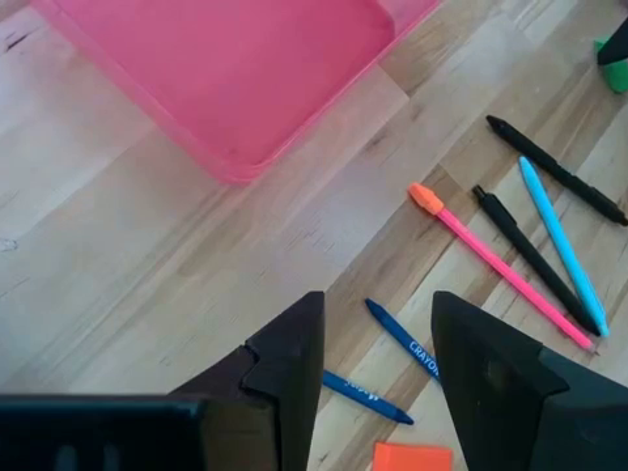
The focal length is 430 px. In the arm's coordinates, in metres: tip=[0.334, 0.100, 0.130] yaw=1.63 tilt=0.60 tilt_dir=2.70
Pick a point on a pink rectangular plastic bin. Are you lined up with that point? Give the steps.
Pink rectangular plastic bin: pixel (234, 67)
Where the gripper would land, going straight down: (287, 313)
Gap right in the picture ≈ -0.035 m
Gap up in the picture ≈ 0.145 m
Picture right, in the arm's axes = (cos(yaw), sin(yaw)) = (cos(1.63), sin(1.63)) = (-0.059, 0.998)
Picture up, in the arm's axes = (-sin(yaw), cos(yaw)) = (-0.998, -0.059)
Move = gap right * picture right + gap up * picture up = -0.035 * (-0.059, 0.998) + 0.145 * (-0.998, -0.059) = (-0.143, -0.043) m
New position = tip + move = (0.334, 0.100) + (-0.143, -0.043) = (0.191, 0.057) m
Length of the move = sqrt((-0.143)^2 + (-0.043)^2) = 0.149 m
Lined up (within 0.02 m)? 0.149 >= 0.02, so no
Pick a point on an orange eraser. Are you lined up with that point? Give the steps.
Orange eraser: pixel (424, 195)
Where the gripper would land, going straight down: (287, 313)
Gap right in the picture ≈ 0.088 m
Gap up in the picture ≈ 0.075 m
Picture right, in the arm's axes = (cos(yaw), sin(yaw)) = (cos(1.63), sin(1.63)) = (-0.059, 0.998)
Picture up, in the arm's axes = (-sin(yaw), cos(yaw)) = (-0.998, -0.059)
Move = gap right * picture right + gap up * picture up = 0.088 * (-0.059, 0.998) + 0.075 * (-0.998, -0.059) = (-0.080, 0.083) m
New position = tip + move = (0.334, 0.100) + (-0.080, 0.083) = (0.254, 0.183) m
Length of the move = sqrt((-0.080)^2 + 0.083^2) = 0.115 m
Lined up (within 0.02 m)? 0.115 >= 0.02, so no
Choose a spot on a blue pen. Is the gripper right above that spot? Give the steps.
Blue pen: pixel (581, 280)
Where the gripper would land, going straight down: (287, 313)
Gap right in the picture ≈ 0.217 m
Gap up in the picture ≈ 0.022 m
Picture right, in the arm's axes = (cos(yaw), sin(yaw)) = (cos(1.63), sin(1.63)) = (-0.059, 0.998)
Picture up, in the arm's axes = (-sin(yaw), cos(yaw)) = (-0.998, -0.059)
Move = gap right * picture right + gap up * picture up = 0.217 * (-0.059, 0.998) + 0.022 * (-0.998, -0.059) = (-0.035, 0.215) m
New position = tip + move = (0.334, 0.100) + (-0.035, 0.215) = (0.299, 0.315) m
Length of the move = sqrt((-0.035)^2 + 0.215^2) = 0.218 m
Lined up (within 0.02 m)? 0.218 >= 0.02, so no
